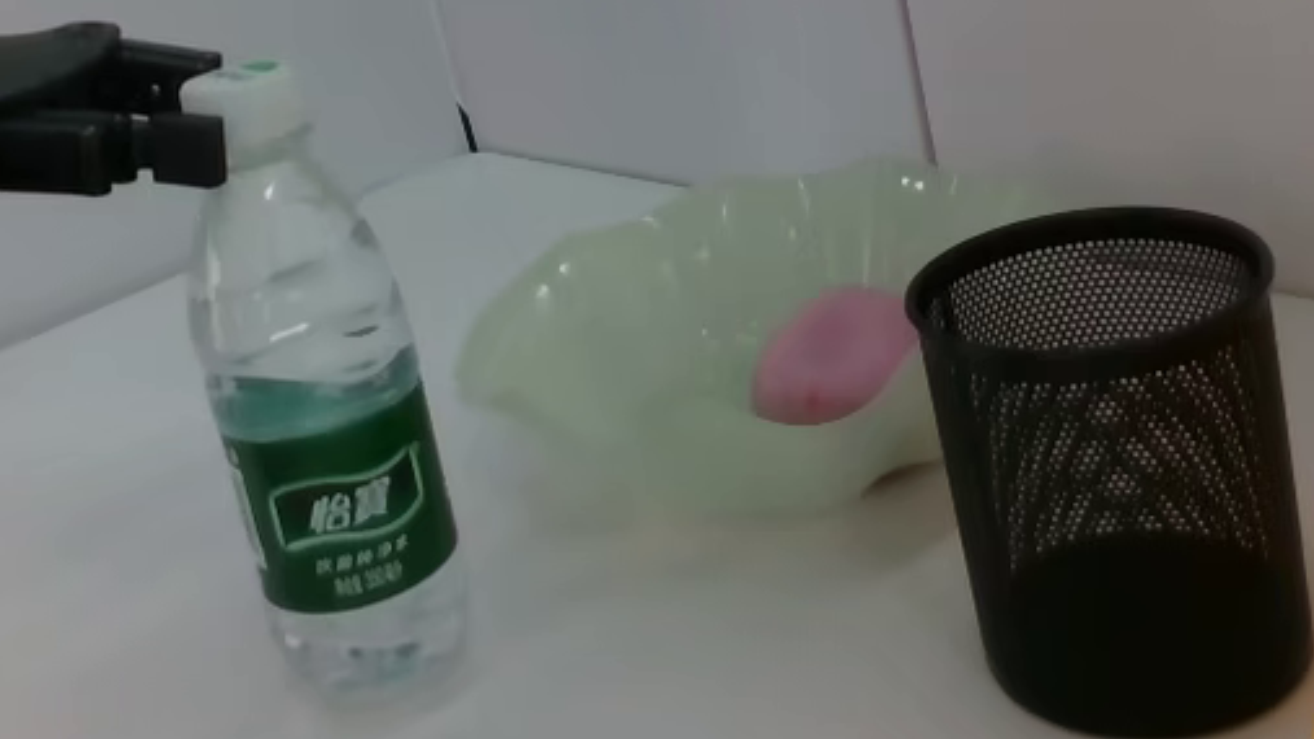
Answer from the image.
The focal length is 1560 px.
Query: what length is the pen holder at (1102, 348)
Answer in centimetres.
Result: Around 12.6cm.
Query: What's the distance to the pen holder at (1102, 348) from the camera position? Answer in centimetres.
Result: Around 33.6cm.
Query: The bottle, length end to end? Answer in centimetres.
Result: Around 17.6cm.
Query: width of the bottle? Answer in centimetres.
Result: Around 5.5cm.
